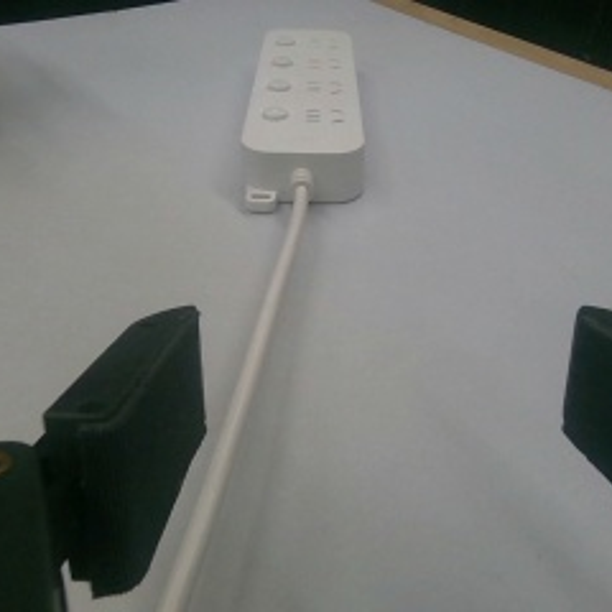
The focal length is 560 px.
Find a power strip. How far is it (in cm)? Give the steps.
Position in the image: (302, 133)
Opposite edges: (246, 121), (360, 121)
Size in the image = 360 − 246 = 114 px
Physical size ≈ 6.5 cm
Depth = focal length × physical size / size in the image = 560 × 6.5 / 114 = 31.9 cm
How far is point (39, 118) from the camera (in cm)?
37.3
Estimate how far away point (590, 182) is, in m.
0.337
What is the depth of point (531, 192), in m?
0.326
